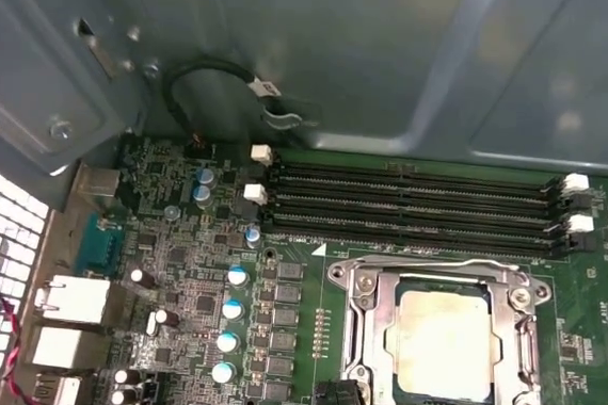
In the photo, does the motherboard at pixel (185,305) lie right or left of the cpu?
left
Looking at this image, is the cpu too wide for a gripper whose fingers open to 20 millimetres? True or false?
true
